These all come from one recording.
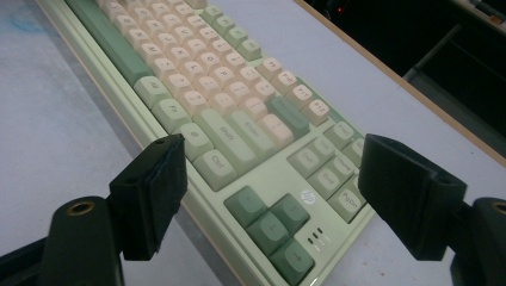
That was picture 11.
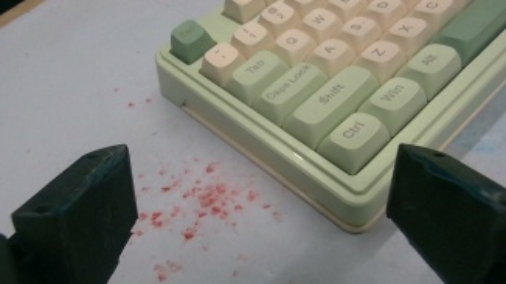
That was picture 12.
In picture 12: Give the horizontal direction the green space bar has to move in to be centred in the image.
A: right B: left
B
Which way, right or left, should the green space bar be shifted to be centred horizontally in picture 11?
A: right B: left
A
